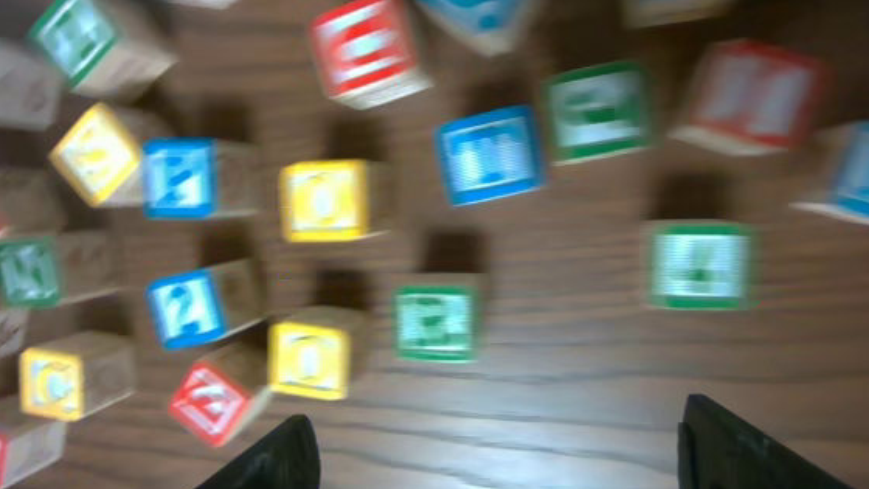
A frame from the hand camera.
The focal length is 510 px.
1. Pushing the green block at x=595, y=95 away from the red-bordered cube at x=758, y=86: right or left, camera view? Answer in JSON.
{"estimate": "left"}
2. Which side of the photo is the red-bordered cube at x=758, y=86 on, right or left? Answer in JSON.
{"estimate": "right"}
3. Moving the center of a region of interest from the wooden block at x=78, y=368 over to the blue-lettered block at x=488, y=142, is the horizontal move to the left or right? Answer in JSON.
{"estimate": "right"}
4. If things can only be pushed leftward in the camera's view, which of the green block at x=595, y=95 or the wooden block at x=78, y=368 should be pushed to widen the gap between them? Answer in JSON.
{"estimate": "the wooden block"}
